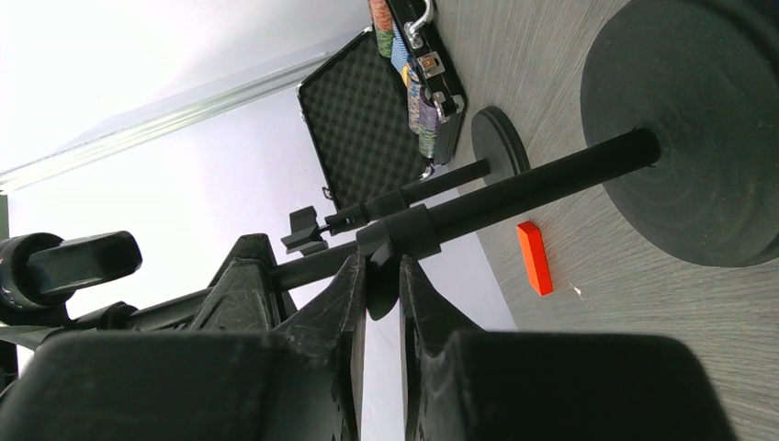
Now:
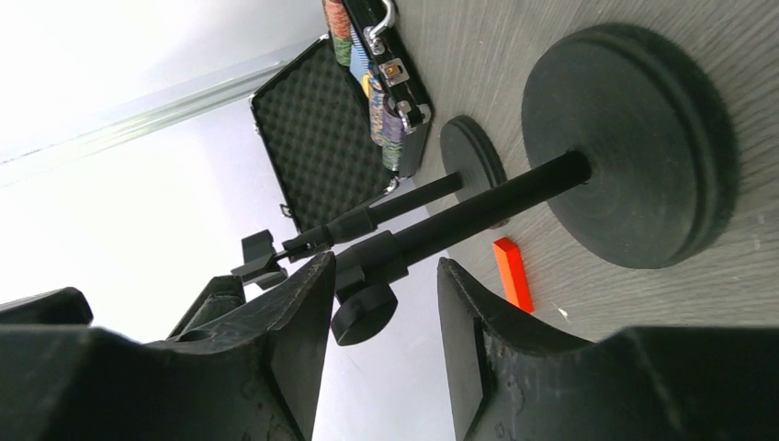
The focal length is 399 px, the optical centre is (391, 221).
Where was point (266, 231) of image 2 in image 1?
[311, 207]
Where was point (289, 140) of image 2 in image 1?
[332, 127]
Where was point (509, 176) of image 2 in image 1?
[533, 163]
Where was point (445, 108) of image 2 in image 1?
[476, 99]
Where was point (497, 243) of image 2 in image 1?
[520, 226]
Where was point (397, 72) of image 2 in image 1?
[433, 64]
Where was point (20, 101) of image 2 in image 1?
[101, 89]
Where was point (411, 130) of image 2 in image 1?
[445, 119]
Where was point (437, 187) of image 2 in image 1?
[467, 172]
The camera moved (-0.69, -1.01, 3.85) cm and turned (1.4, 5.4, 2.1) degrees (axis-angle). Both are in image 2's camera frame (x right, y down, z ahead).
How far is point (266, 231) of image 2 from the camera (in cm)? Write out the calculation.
Same point in image 1: (311, 207)
Lens distortion: small
Corrected for the turn = (311, 207) rotated by (-1.4, -5.4, -2.1) degrees = (271, 220)
Disparity in y = 220 - 231 = -11 px
Pixels from centre = 220 - 221 = -1 px
Depth = (focal length * move down - pixels from centre * move ahead) / disparity = (399 * (-1.01) - (-1) * 3.85) / (-11) = (-402.99 - (-3.85)) / (-11) = -399.14 / (-11) = 36.3 cm
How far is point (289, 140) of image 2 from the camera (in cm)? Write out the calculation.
Same point in image 1: (332, 127)
Lens distortion: small
Corrected for the turn = (332, 127) rotated by (-1.4, -5.4, -2.1) degrees = (290, 138)
Disparity in y = 138 - 140 = -2 px, too small to triangulate
Depth ≈ 71.0 cm
